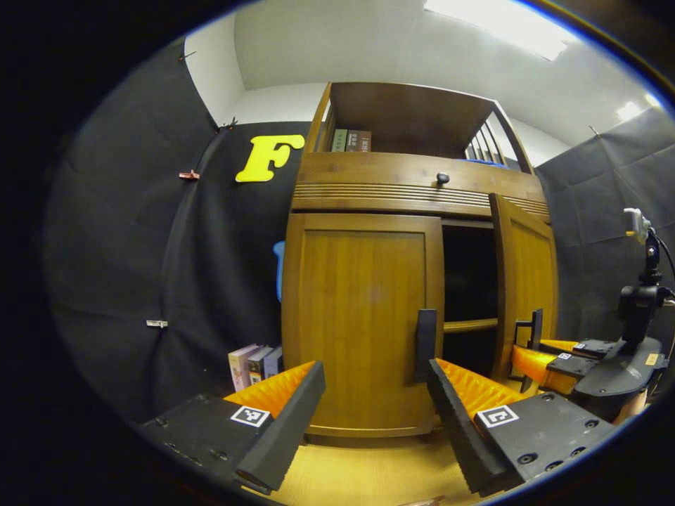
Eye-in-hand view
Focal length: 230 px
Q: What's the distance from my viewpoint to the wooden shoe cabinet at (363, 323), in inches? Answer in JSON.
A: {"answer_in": 14.1}
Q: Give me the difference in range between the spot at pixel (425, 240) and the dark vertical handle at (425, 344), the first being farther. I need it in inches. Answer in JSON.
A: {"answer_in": 2.7}
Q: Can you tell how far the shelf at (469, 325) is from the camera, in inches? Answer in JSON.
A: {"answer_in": 14.0}
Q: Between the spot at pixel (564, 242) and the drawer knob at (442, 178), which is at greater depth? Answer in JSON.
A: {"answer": "spot at pixel (564, 242)"}
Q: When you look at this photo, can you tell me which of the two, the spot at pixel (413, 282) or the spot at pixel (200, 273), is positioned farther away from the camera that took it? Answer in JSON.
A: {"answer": "spot at pixel (200, 273)"}
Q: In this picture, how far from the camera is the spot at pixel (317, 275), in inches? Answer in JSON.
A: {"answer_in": 15.0}
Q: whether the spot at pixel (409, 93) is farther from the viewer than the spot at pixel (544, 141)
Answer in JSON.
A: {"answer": false}
